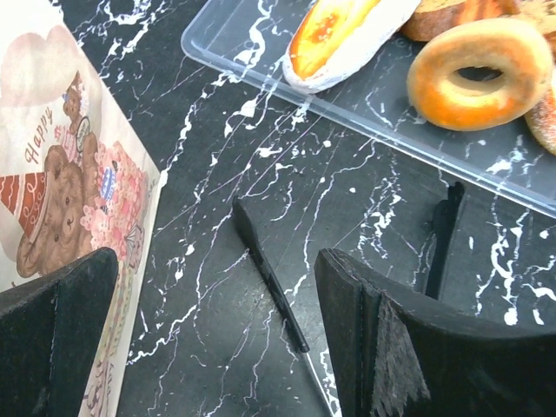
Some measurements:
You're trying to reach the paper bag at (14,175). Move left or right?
Left.

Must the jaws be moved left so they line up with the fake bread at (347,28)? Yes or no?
No.

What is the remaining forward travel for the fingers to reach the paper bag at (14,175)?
2.1 cm.

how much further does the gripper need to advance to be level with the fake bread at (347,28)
22.8 cm.

